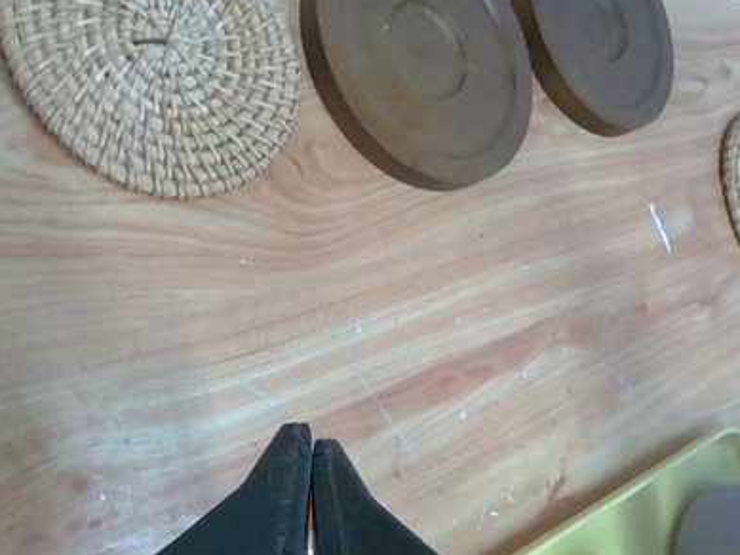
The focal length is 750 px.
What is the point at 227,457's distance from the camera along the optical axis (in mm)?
222

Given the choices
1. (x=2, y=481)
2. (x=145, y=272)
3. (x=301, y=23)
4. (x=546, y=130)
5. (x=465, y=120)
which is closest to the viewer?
(x=2, y=481)

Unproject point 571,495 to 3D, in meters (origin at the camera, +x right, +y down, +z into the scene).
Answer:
(0.085, 0.092, 0.312)

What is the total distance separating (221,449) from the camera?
221 mm

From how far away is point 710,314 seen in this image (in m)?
0.404

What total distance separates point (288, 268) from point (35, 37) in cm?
10.2

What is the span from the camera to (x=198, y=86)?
0.780 ft

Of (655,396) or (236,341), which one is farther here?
(655,396)

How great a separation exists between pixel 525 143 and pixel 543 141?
12 millimetres

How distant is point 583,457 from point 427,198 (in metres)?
0.131

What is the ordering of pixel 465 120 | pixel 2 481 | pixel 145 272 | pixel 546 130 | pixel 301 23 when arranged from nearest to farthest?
pixel 2 481, pixel 145 272, pixel 301 23, pixel 465 120, pixel 546 130

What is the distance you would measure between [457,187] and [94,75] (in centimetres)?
14.3

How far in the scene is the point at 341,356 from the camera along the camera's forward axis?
10.04 inches

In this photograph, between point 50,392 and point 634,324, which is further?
point 634,324

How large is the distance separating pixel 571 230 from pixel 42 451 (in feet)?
0.807

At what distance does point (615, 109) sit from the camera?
36.8 cm

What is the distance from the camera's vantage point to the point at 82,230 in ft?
0.687

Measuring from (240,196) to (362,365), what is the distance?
7.1 cm

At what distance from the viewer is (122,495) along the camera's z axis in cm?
20.0

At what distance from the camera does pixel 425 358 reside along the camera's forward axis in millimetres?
278

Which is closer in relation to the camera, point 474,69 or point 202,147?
point 202,147

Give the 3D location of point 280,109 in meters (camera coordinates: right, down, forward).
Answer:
(-0.030, -0.056, 0.253)

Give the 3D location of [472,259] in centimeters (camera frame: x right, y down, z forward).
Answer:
(4.0, -0.7, 30.4)
